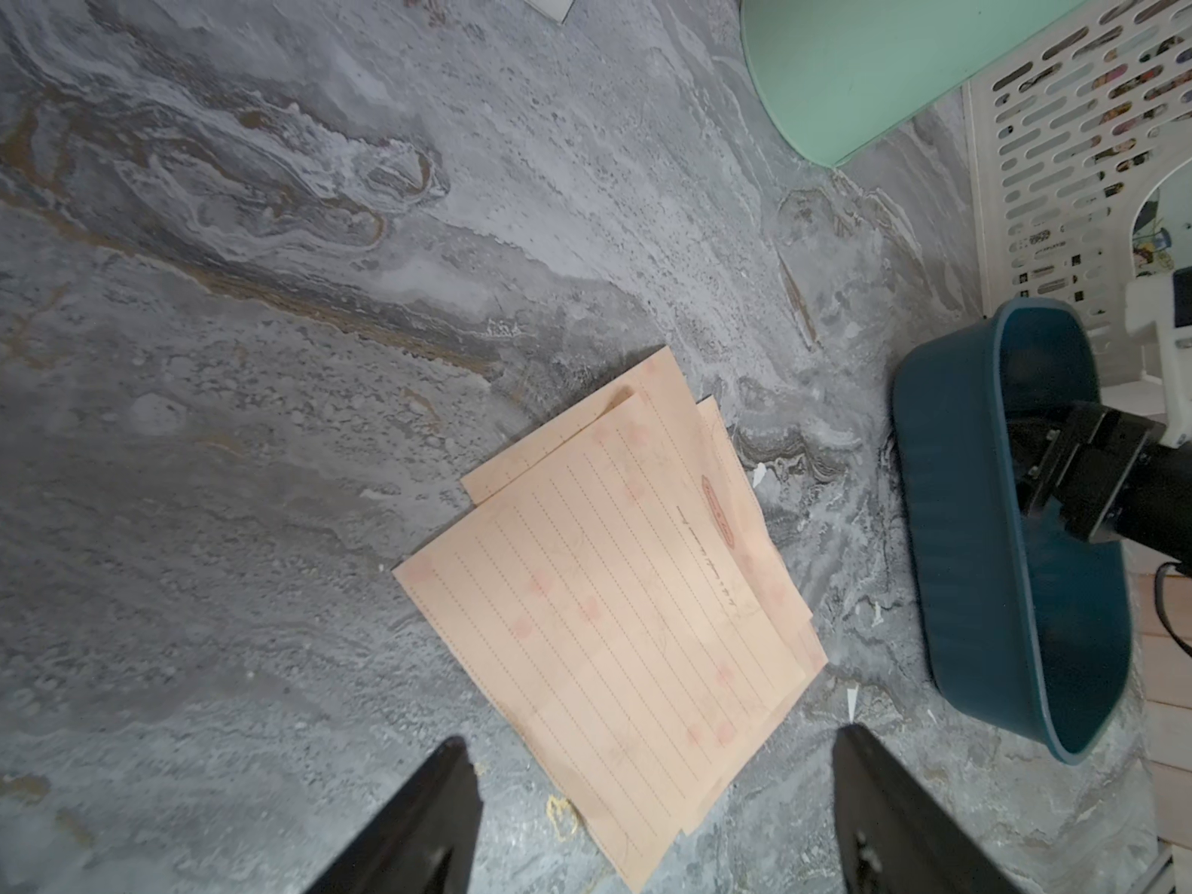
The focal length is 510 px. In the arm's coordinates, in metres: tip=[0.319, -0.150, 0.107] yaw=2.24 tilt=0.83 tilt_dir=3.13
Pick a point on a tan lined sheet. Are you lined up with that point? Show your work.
Tan lined sheet: pixel (580, 591)
Where the gripper would land if lowered straight down: (501, 657)
Offset right in the image ≈ 0.029 m
Offset up in the image ≈ 0.019 m
Image right, in the arm's axes = (cos(yaw), sin(yaw)) = (cos(2.24), sin(2.24)) = (-0.620, 0.784)
Image up, in the arm's axes = (-sin(yaw), cos(yaw)) = (-0.784, -0.620)
Move = offset right * image right + offset up * image up = 0.029 * (-0.620, 0.784) + 0.019 * (-0.784, -0.620) = (-0.033, 0.011) m
Goal = tip + move = (0.319, -0.150) + (-0.033, 0.011) = (0.286, -0.139) m
Distance to move = sqrt((-0.033)^2 + 0.011^2) = 0.035 m
Lined up (within 0.02 m)? 0.035 >= 0.02, so no
